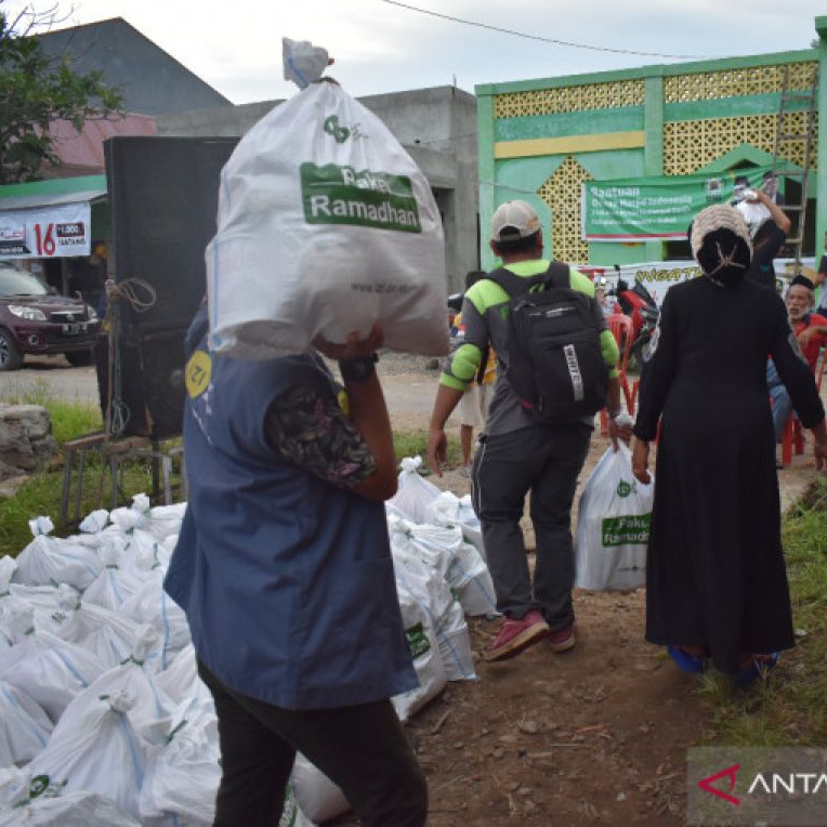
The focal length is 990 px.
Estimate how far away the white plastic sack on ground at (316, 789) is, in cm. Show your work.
Edge pixels: (295, 759), (348, 812)
Physical size ≈ 21.1 cm
Apparent size = √((348 - 295)² + (812 - 759)²) = 75 px
Distance = focal length × physical size / apparent size = 990 × 21.1 / 75 = 278.5 cm
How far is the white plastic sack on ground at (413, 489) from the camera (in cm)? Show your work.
Edge pixels: (421, 458), (401, 518)
Physical size ≈ 29.7 cm
Apparent size = √((421 - 401)² + (518 - 458)²) = 63 px
Distance = focal length × physical size / apparent size = 990 × 29.7 / 63 = 466.7 cm
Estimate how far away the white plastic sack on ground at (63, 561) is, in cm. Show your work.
Edge pixels: (17, 557), (102, 568)
Physical size ≈ 34.8 cm
Apparent size = √((102 - 17)² + (568 - 557)²) = 86 px
Distance = focal length × physical size / apparent size = 990 × 34.8 / 86 = 400.6 cm
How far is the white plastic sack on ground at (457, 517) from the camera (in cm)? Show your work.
Edge pixels: (428, 505), (483, 542)
Physical size ≈ 30.4 cm
Apparent size = √((483 - 428)² + (542 - 505)²) = 66 px
Distance = focal length × physical size / apparent size = 990 × 30.4 / 66 = 456.0 cm
